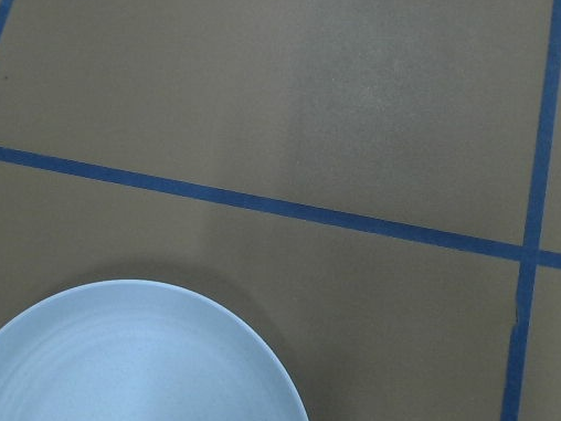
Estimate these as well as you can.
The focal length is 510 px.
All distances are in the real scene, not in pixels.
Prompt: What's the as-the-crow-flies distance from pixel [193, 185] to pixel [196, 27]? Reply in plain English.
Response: Best guess: 119 mm.

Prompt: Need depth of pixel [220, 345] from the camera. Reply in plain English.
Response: I'd say 314 mm.

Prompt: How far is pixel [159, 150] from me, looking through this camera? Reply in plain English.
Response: About 356 mm.

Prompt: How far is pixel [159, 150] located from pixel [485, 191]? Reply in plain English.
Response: Just about 221 mm.

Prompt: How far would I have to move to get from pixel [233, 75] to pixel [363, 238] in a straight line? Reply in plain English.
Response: My estimate is 147 mm.

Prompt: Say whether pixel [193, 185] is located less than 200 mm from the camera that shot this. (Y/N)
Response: N

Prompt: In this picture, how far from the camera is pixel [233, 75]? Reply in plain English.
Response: Somewhere near 365 mm.

